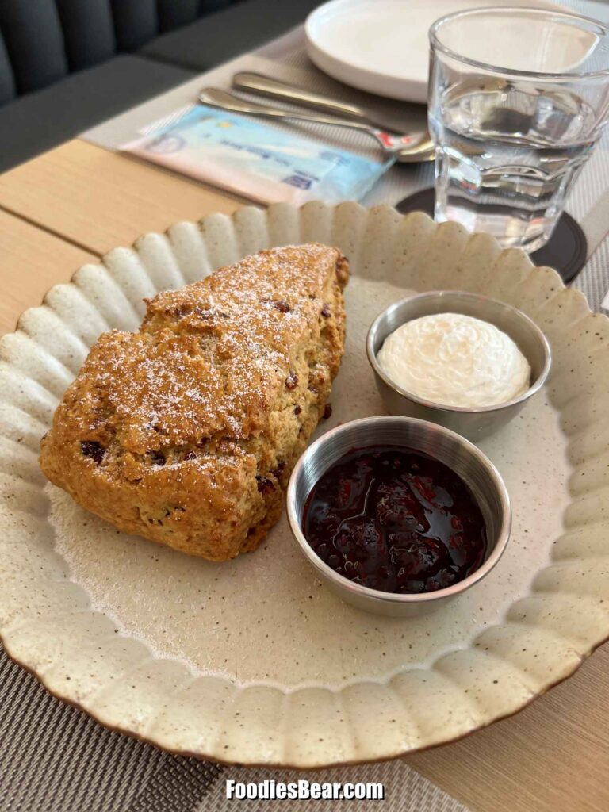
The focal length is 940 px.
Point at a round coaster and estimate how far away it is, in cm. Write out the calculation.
Location: (549, 255)
Endpoints: (405, 198), (585, 255)
Size in the image = sqrt((585 - 405)^2 + (255 - 198)^2) = 189 px
Physical size: about 8.1 cm
Depth = focal length * physical size / size in the image = 940 * 8.1 / 189 = 40.3 cm
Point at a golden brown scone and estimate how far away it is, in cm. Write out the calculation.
Location: (206, 402)
Endpoints: (101, 516), (340, 254)
Size in the image = sqrt((340 - 101)^2 + (516 - 254)^2) = 355 px
Physical size: about 11.1 cm
Depth = focal length * physical size / size in the image = 940 * 11.1 / 355 = 29.4 cm
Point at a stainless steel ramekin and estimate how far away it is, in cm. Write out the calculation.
Location: (429, 446)
Endpoints: (289, 483), (510, 520)
Size in the image = sqrt((510 - 289)^2 + (520 - 483)^2) = 224 px
Physical size: about 6.9 cm
Depth = focal length * physical size / size in the image = 940 * 6.9 / 224 = 29.0 cm
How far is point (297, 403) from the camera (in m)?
0.310
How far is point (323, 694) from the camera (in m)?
0.261
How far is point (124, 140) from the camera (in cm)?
48.6
